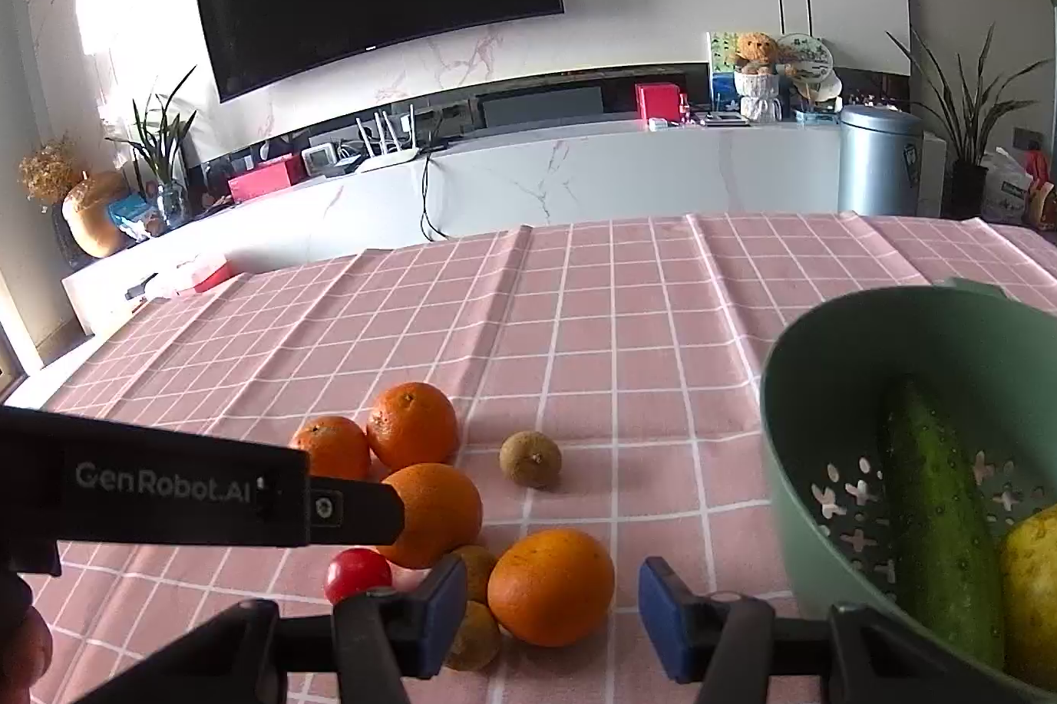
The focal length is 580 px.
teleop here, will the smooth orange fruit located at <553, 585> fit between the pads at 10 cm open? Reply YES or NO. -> YES
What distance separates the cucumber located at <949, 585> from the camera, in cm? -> about 14.2 cm
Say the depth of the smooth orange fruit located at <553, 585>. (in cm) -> about 18.1 cm
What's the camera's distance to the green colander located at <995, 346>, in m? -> about 0.205 m
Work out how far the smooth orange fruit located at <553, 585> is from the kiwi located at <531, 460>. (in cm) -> about 8.3 cm
